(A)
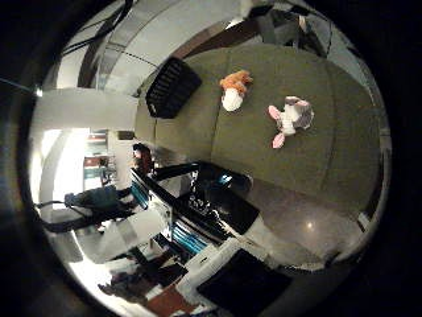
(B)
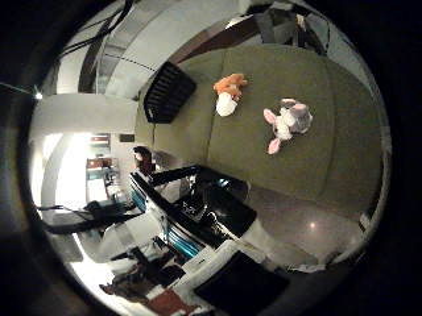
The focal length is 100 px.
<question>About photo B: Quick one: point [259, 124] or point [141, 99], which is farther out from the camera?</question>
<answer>Point [141, 99]</answer>
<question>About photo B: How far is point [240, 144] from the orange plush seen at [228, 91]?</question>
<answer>222mm</answer>
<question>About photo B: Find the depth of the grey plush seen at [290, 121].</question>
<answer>241mm</answer>
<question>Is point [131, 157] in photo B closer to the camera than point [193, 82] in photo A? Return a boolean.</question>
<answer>False</answer>
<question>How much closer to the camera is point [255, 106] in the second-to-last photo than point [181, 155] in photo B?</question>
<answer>236mm</answer>
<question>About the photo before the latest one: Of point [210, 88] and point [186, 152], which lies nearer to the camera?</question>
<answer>Point [210, 88]</answer>
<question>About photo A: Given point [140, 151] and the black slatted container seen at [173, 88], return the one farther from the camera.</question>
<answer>Point [140, 151]</answer>
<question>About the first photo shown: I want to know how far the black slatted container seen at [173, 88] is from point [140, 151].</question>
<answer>1129mm</answer>
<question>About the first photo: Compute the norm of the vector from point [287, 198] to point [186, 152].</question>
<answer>927mm</answer>
